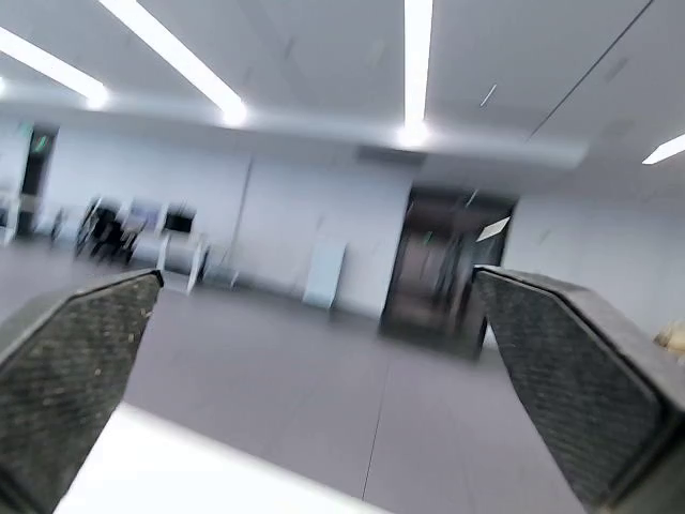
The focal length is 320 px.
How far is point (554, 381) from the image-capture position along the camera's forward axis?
6.5 cm

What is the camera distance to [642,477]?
0.048 metres

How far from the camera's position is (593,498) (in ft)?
0.183

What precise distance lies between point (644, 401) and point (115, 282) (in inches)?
4.05

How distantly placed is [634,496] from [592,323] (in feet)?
0.088

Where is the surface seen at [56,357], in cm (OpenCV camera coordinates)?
(-5.3, 1.7, 6.1)

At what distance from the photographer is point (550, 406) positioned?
0.218ft

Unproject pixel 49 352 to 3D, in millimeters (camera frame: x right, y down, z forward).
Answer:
(-54, 16, 60)

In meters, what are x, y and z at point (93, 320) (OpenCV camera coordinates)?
(-0.053, 0.011, 0.070)

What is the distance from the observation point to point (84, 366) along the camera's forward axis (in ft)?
0.222

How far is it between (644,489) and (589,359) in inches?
0.78

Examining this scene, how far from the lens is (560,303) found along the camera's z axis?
0.064 meters

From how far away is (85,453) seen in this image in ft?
0.227

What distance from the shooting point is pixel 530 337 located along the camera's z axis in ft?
0.237

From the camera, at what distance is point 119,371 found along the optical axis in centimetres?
7.9

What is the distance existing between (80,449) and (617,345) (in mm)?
103
